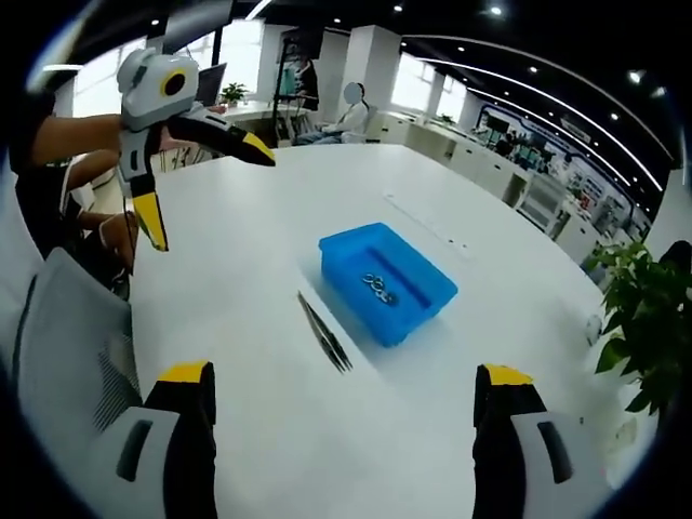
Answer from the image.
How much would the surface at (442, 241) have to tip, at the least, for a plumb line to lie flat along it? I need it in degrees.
90 degrees.
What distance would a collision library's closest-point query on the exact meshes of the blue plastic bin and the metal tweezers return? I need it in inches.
1.5 in.
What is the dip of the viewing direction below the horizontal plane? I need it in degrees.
42 degrees.
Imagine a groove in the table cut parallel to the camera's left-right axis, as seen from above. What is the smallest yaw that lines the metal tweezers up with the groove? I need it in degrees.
60 degrees.
